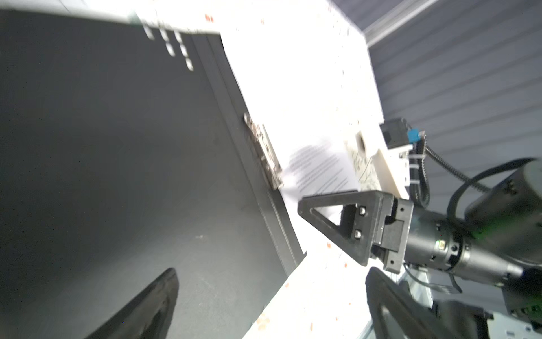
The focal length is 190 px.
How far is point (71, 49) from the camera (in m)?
0.14
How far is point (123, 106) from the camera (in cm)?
15.8
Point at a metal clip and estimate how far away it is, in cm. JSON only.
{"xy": [264, 149], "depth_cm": 25.6}
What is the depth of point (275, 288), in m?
0.23
